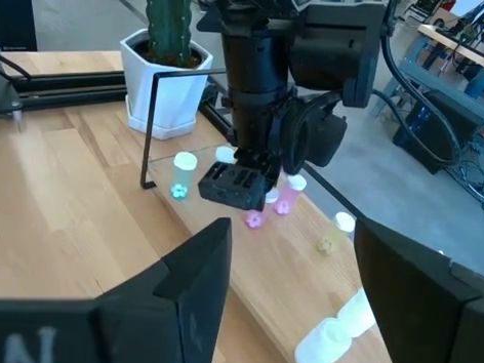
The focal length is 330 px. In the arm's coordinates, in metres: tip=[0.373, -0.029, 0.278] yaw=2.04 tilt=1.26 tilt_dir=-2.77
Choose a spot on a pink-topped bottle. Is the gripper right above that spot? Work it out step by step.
Pink-topped bottle: at (295, 185)
Spot straight below the gripper: below the image
Error right in the image ≈ 0.094 m
Error up in the image ≈ 0.265 m
Image right, in the arm's axes = (cos(yaw), sin(yaw)) = (cos(2.04), sin(2.04)) = (-0.452, 0.892)
Image up, in the arm's axes = (-sin(yaw), cos(yaw)) = (-0.892, -0.452)
Move = error right · image right + error up · image up = 0.094 · (-0.452, 0.892) + 0.265 · (-0.892, -0.452) = (-0.279, -0.036) m
Goal = tip + move = (0.373, -0.029) + (-0.279, -0.036) = (0.094, -0.065) m
Length of the move = √((-0.279)² + (-0.036)²) = 0.281 m
Lined up (within 0.02 m)? 0.281 ≥ 0.02, so no
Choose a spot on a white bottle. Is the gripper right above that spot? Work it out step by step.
White bottle: at (357, 321)
Spot straight below the gripper: below the image
Error right in the image ≈ 0.163 m
Error up in the image ≈ 0.105 m
Image right, in the arm's axes = (cos(yaw), sin(yaw)) = (cos(2.04), sin(2.04)) = (-0.452, 0.892)
Image up, in the arm's axes = (-sin(yaw), cos(yaw)) = (-0.892, -0.452)
Move = error right · image right + error up · image up = 0.163 · (-0.452, 0.892) + 0.105 · (-0.892, -0.452) = (-0.167, 0.098) m
Goal = tip + move = (0.373, -0.029) + (-0.167, 0.098) = (0.206, 0.069) m
Length of the move = √((-0.167)² + 0.098²) = 0.194 m
Lined up (within 0.02 m)? 0.194 ≥ 0.02, so no
